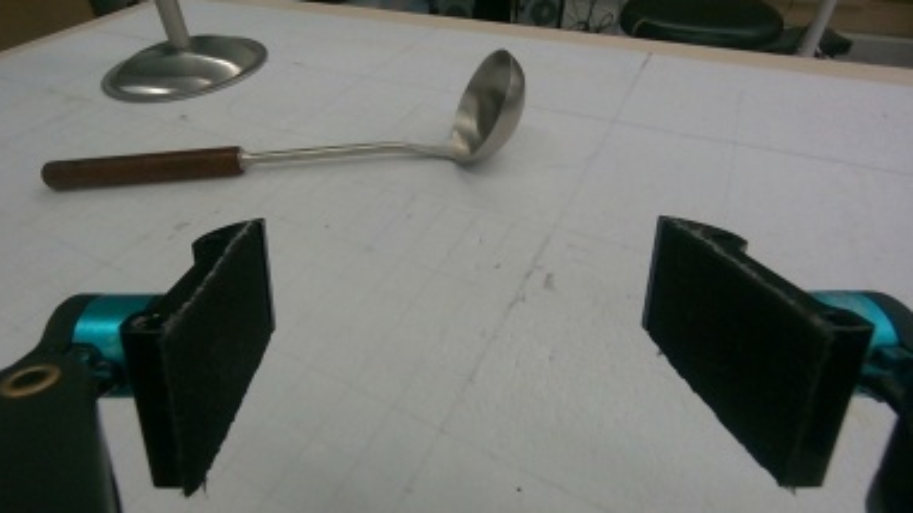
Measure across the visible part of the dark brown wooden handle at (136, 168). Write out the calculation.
True size ≈ 12.2 cm
Opposite edges: (41, 176), (237, 161)
Size in the image = √((237 - 41)² + (176 - 161)²) = 197 px
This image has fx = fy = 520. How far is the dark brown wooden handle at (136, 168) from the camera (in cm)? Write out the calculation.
Depth = focal length · true size / size in the image = 520 · 12.2 / 197 = 32.2 cm
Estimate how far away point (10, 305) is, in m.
0.250
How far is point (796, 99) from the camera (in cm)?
35.3
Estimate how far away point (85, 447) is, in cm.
5.0
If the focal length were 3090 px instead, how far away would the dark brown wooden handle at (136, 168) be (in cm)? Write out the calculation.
Depth = focal length · true size / size in the image = 3090 · 12.2 / 197 = 191.4 cm
